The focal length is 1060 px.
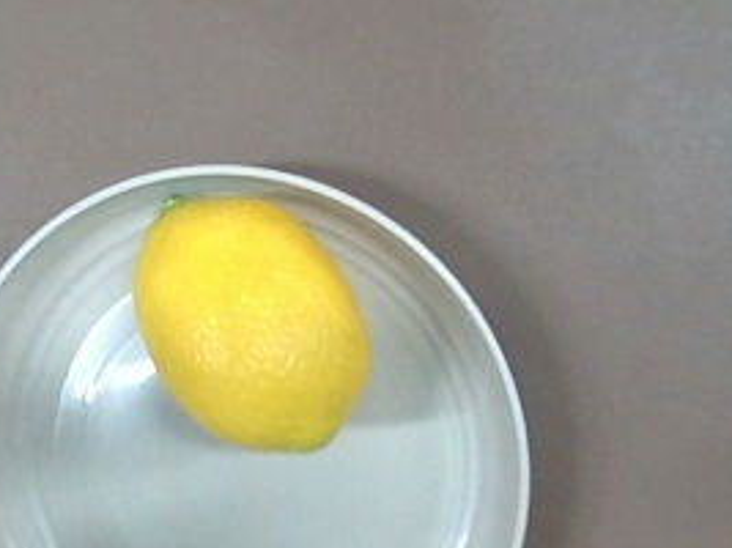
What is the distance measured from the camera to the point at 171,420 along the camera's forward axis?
36.1cm

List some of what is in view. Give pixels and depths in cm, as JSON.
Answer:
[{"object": "lemon", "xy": [256, 319], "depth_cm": 30.3}]

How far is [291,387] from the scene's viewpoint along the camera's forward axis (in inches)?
11.98

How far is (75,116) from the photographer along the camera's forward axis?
1.226 ft

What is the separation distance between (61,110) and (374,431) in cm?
15.4

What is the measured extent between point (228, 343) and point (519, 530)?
4.34 inches

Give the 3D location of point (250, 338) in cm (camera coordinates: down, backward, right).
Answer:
(1.9, -30.3, -3.3)

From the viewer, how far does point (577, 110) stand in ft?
1.14

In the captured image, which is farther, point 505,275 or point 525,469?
point 505,275

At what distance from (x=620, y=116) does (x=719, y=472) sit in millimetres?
119

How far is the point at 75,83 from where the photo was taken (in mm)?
373

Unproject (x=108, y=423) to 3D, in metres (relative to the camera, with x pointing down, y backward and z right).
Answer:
(0.052, -0.364, -0.090)

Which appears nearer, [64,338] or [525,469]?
[525,469]

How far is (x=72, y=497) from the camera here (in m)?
0.37

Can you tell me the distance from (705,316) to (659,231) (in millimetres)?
31

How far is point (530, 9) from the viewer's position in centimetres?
34.8

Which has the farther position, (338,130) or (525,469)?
(338,130)

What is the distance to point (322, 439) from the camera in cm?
31.6
